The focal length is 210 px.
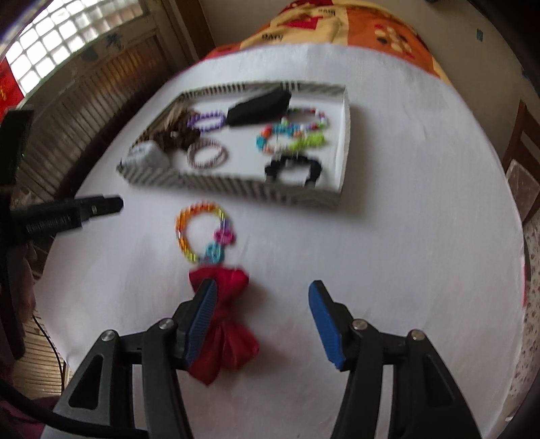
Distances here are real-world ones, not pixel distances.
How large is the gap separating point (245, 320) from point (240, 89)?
1.227 ft

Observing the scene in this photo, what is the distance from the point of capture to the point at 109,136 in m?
0.457

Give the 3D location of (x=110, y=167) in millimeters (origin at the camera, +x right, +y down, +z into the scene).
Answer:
(-320, -134, 338)

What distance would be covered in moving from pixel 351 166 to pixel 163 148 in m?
0.273

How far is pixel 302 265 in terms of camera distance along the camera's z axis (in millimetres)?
186

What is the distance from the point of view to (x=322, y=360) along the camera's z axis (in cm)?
14.6

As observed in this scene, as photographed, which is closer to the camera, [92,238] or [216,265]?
[216,265]

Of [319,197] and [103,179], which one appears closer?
[319,197]

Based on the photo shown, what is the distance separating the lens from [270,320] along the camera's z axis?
6.69 inches

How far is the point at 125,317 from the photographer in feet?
0.628

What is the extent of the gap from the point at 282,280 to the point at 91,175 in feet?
1.567

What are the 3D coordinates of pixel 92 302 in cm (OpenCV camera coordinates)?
(-24.1, 10.2, 20.8)

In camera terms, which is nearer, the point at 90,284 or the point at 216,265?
the point at 216,265

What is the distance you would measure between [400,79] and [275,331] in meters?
0.472

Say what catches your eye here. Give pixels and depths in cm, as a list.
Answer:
- red bow [226, 314]: 16.0 cm

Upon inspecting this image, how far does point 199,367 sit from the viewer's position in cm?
13.5

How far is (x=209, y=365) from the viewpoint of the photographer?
0.137 meters

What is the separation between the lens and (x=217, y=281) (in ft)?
0.568
